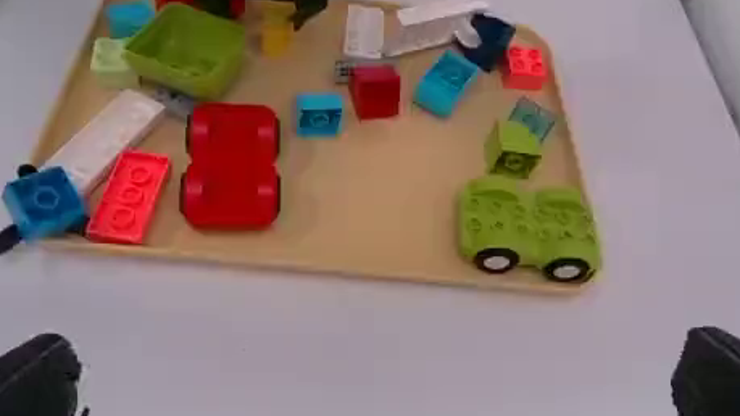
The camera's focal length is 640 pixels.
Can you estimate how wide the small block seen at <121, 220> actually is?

3.4 centimetres

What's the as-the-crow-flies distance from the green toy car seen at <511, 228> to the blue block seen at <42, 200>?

28.7 centimetres

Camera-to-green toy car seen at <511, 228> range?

41.4 centimetres

